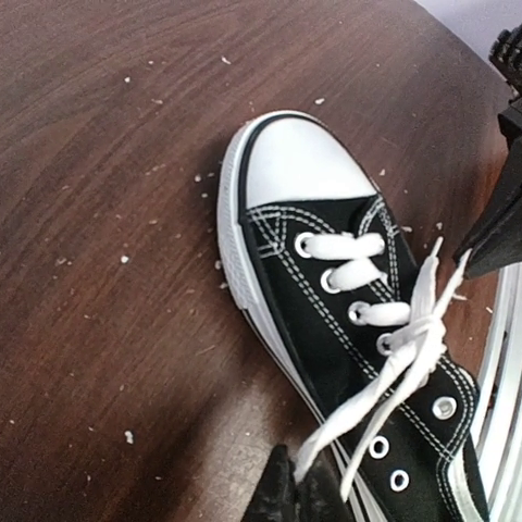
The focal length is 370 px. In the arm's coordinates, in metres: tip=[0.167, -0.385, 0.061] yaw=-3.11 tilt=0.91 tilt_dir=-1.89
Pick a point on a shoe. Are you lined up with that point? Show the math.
Shoe: at (321, 269)
Where the gripper would land if it went straight down: (245, 449)
Error right in the picture ≈ 0.015 m
Error up in the picture ≈ 0.068 m
Picture right, in the arm's axes = (cos(yaw), sin(yaw)) = (cos(-3.11), sin(-3.11)) = (-1.000, -0.032)
Picture up, in the arm's axes = (-sin(yaw), cos(yaw)) = (0.032, -1.000)
Move = error right * picture right + error up * picture up = 0.015 * (-1.000, -0.032) + 0.068 * (0.032, -1.000) = (-0.013, -0.068) m
Goal = tip + move = (0.167, -0.385) + (-0.013, -0.068) = (0.154, -0.453) m
Distance to move = sqrt((-0.013)^2 + (-0.068)^2) = 0.069 m
Lined up (within 0.02 m)? 0.069 >= 0.02, so no
